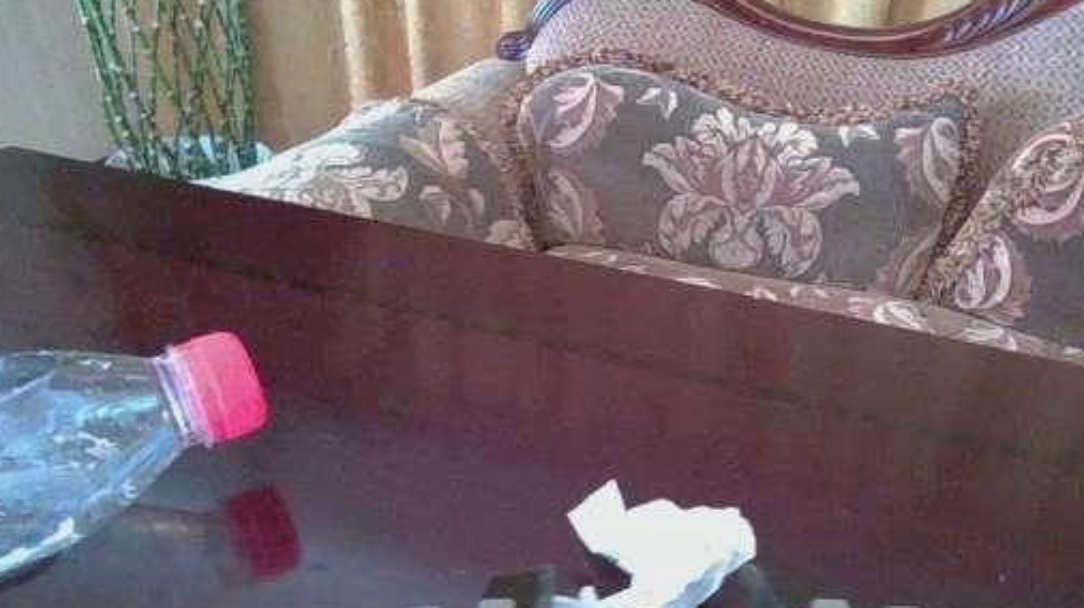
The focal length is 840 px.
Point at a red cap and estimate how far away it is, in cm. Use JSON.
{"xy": [226, 401], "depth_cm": 25.1}
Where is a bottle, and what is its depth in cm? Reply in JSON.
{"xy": [50, 439], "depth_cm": 22.0}
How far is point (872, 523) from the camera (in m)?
0.263
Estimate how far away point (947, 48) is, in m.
1.333
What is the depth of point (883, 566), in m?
0.249
